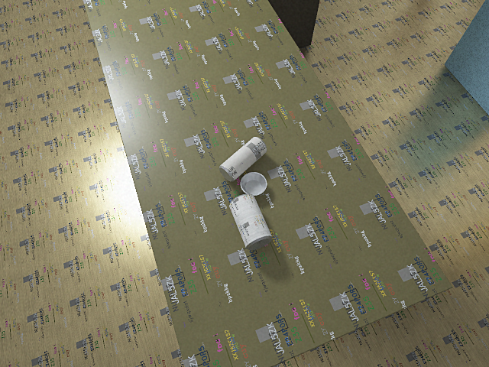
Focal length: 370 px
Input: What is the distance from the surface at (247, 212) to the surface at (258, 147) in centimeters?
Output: 19.7cm.
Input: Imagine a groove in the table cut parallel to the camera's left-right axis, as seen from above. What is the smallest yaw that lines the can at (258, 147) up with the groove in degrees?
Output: 46°.
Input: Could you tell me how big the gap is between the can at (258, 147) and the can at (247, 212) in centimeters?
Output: 6.3cm.
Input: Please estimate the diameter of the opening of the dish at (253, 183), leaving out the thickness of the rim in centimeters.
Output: 6.3cm.
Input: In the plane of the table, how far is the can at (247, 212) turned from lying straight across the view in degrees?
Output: 69°.
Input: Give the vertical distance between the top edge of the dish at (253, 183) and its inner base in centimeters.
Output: 2.1cm.
